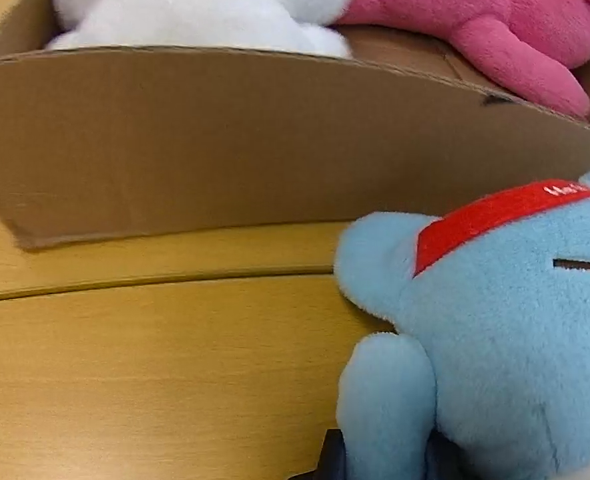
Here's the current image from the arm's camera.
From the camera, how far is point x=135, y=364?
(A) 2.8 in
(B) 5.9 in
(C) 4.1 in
B
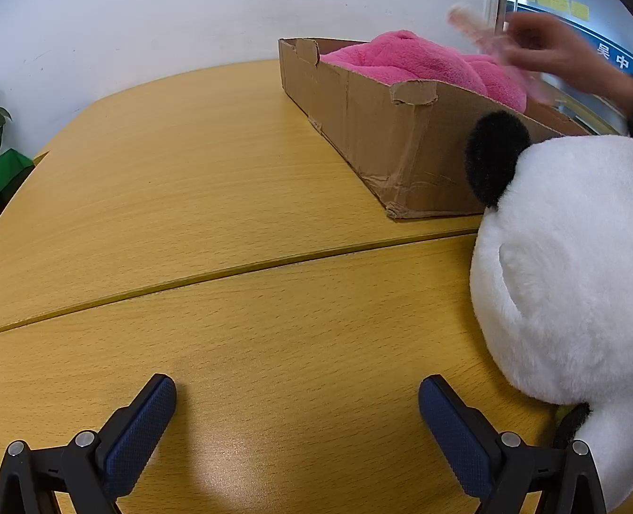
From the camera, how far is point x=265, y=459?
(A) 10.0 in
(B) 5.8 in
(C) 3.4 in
C
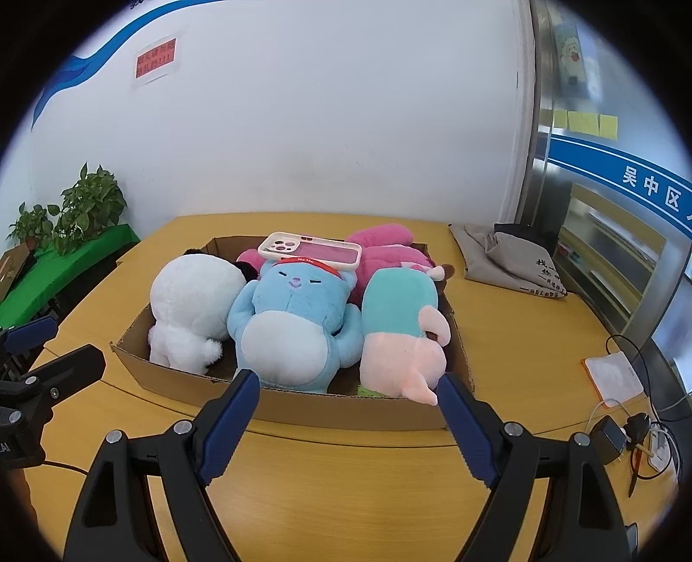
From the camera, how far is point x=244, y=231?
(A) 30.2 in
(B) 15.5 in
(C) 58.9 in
A
